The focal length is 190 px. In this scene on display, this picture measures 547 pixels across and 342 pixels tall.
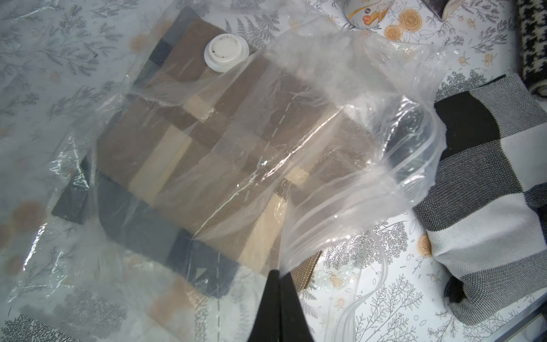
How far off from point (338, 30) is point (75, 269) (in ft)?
1.60

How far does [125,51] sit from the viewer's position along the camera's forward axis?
0.28m

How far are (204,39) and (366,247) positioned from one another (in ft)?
1.16

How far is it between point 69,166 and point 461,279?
540mm

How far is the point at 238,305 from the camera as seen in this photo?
0.814ft

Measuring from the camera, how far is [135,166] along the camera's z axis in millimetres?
229

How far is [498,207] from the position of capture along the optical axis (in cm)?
25.6

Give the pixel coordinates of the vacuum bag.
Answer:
(325, 88)

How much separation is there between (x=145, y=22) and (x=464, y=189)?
1.670 feet

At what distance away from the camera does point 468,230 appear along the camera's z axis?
25.8 centimetres

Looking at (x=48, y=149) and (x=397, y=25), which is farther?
(x=397, y=25)

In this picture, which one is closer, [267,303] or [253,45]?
[267,303]

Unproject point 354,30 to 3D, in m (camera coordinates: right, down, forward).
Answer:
(0.128, -0.210, 0.308)

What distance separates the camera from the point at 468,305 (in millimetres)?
247

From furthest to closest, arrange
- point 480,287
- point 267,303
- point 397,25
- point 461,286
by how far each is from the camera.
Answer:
point 397,25, point 461,286, point 480,287, point 267,303

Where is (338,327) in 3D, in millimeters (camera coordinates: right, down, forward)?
(85, 199, 258)

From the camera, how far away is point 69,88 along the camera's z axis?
0.27m

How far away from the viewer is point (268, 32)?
0.30 m
